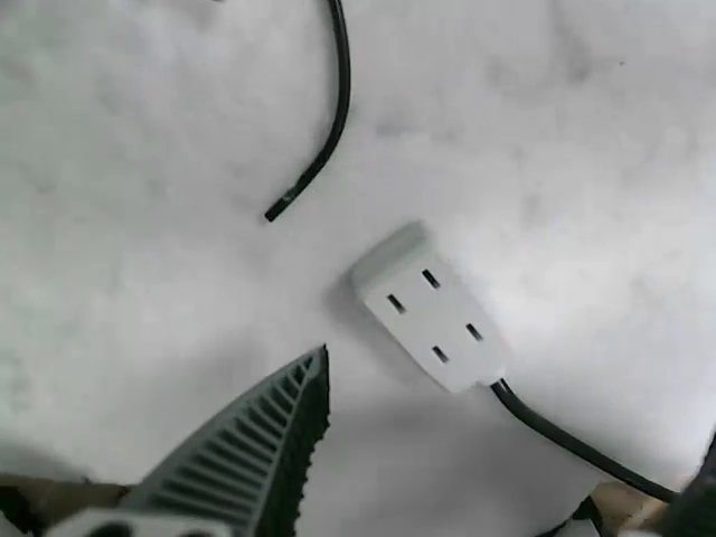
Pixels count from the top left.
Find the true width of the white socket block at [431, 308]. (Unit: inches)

1.1 inches.

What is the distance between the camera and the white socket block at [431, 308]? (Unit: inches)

6.4 inches.

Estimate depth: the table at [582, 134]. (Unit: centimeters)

14.1 centimeters.

